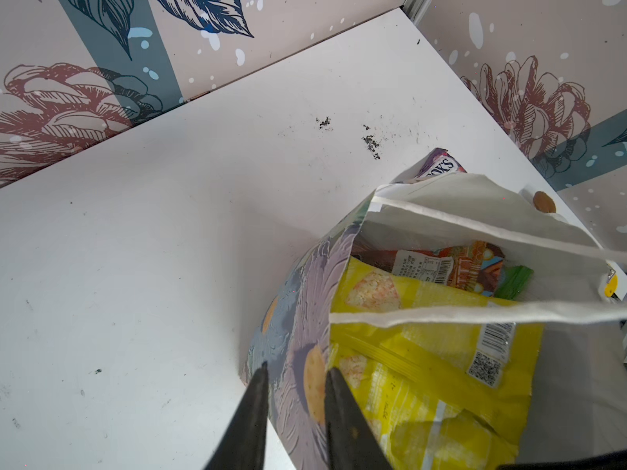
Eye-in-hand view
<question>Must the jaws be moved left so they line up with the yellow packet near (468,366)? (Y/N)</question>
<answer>N</answer>
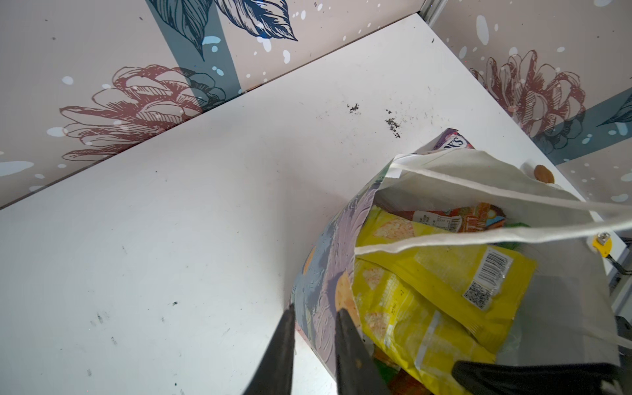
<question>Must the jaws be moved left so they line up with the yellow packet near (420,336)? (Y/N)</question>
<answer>N</answer>
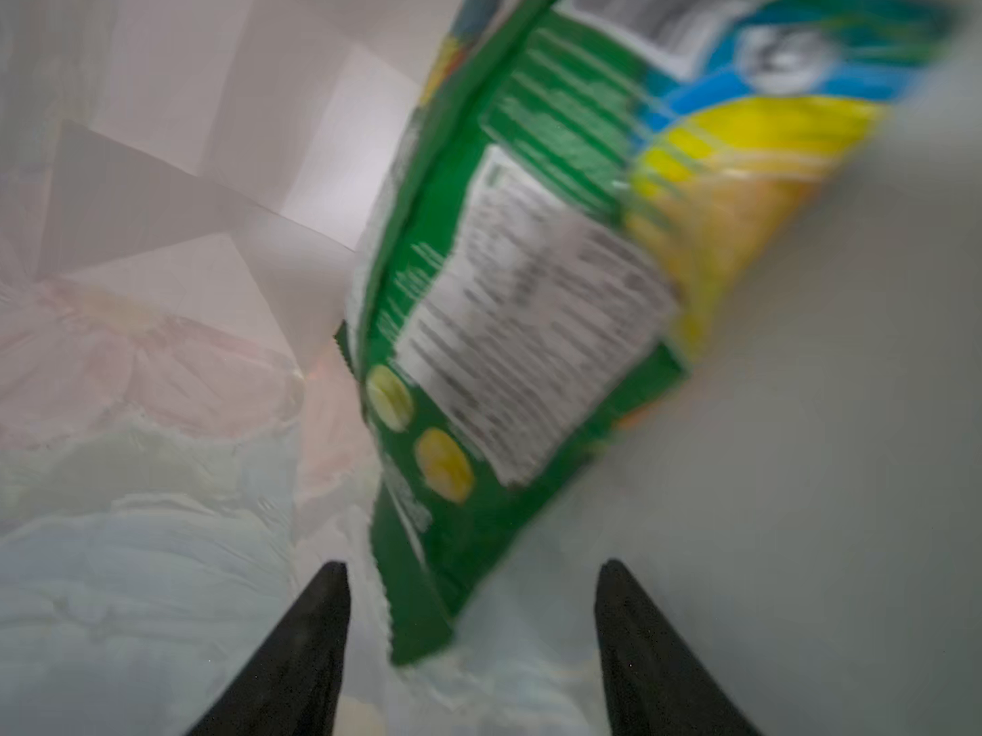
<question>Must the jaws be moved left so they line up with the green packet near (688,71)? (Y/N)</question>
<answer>N</answer>
